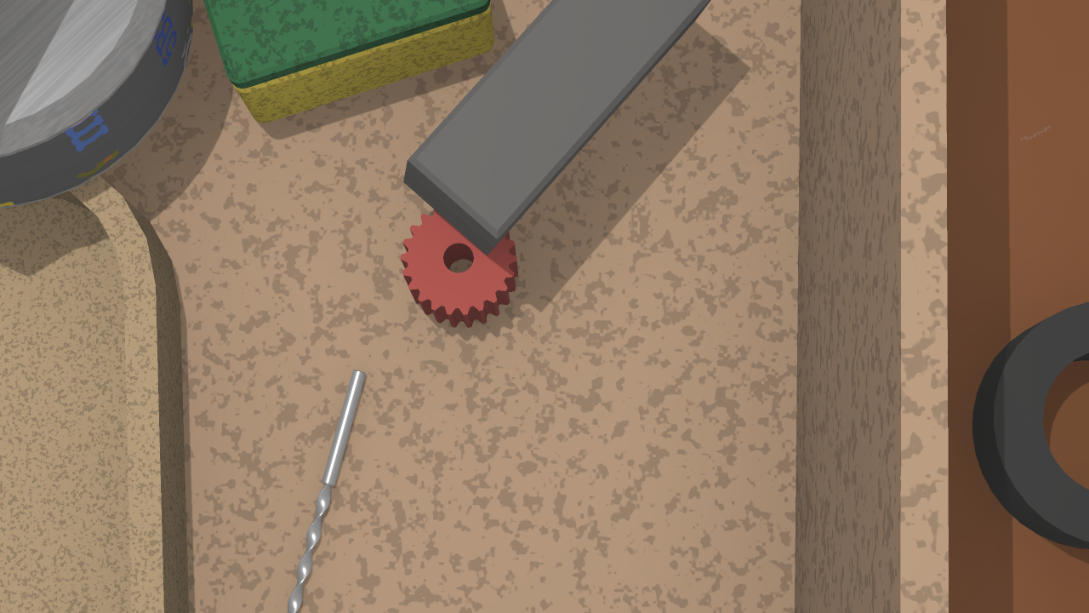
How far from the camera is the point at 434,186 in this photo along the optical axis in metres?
0.347

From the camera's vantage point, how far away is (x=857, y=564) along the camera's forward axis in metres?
0.301

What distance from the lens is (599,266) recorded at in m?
0.390

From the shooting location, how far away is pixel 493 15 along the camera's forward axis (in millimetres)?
400

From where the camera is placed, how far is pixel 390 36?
36.5 cm

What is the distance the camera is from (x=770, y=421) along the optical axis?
384 millimetres

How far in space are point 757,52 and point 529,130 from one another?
0.255 ft

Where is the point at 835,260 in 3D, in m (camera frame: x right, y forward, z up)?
(0.057, 0.336, 0.009)

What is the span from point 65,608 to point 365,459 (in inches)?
2.87

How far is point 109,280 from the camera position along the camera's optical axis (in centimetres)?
38.7

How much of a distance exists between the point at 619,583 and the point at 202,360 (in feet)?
0.349

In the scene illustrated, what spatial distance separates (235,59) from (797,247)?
5.21 inches

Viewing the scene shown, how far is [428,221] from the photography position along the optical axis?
0.373 meters

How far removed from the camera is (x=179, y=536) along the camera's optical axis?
37.3 centimetres

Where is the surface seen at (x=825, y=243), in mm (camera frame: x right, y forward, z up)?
(57, 349, 13)

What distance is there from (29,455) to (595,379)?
0.417 ft

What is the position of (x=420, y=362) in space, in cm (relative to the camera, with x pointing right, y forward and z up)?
(-2.8, 38.6, -1.3)

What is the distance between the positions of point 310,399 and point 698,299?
9.1 cm
